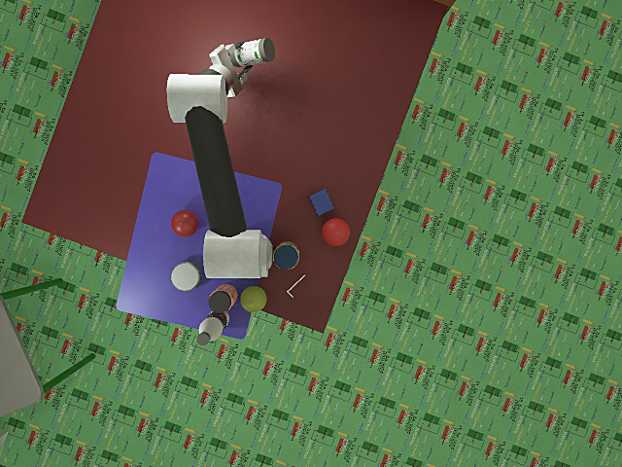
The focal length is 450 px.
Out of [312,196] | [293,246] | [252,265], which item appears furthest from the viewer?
[312,196]

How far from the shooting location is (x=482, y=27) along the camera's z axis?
6.899 ft

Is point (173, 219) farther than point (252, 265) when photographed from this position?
Yes

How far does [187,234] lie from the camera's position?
4.170 ft

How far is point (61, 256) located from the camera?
208.3 centimetres

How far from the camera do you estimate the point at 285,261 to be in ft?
3.961

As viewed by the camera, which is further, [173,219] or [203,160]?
[173,219]

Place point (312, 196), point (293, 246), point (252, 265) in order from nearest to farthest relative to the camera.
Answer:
point (252, 265)
point (293, 246)
point (312, 196)

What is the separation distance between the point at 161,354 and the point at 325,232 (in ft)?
4.114

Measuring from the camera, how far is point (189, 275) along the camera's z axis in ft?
4.251

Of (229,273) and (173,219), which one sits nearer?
(229,273)

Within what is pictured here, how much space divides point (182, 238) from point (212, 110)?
47.1 centimetres

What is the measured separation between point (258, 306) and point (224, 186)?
438 millimetres

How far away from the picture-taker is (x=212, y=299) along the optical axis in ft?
3.980

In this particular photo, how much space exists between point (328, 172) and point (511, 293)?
130.9cm

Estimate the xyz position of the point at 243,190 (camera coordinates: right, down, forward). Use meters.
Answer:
(-0.199, -0.127, 1.326)

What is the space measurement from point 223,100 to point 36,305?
1.645 m

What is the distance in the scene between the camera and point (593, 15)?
6.942 feet

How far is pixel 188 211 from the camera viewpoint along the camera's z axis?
1274mm

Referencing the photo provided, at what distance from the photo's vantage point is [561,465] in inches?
86.24

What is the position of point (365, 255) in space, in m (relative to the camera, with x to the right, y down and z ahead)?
(0.259, 0.103, 2.125)

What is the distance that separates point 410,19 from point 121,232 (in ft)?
3.449

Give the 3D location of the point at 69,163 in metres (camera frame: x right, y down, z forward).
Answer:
(-0.702, -0.202, 1.309)
